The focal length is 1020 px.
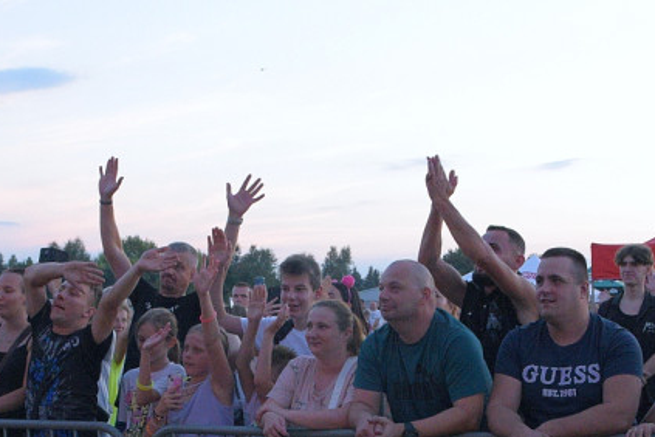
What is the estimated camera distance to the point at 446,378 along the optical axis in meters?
4.77

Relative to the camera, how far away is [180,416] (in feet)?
18.2

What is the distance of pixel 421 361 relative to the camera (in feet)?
15.9

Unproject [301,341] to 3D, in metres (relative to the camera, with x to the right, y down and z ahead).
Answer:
(-0.20, 0.93, 7.65)

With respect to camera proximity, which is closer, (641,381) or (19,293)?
(641,381)

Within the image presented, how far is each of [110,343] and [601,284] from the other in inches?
822

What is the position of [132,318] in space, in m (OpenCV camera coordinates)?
(-1.39, 0.72, 7.26)

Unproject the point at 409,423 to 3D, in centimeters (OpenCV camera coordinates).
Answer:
(38, 96, 469)

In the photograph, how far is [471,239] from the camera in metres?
5.45

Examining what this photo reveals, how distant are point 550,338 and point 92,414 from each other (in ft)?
8.83

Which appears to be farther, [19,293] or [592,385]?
[19,293]

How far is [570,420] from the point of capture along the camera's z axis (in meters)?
4.40

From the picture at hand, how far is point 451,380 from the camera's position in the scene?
15.6 feet

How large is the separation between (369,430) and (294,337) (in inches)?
123

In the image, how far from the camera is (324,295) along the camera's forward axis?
1032cm

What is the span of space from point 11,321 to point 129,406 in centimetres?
108

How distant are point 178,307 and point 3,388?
1.44 meters

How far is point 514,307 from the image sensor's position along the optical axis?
5709mm

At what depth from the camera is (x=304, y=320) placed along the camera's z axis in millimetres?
7519

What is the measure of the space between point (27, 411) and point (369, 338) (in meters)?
2.18
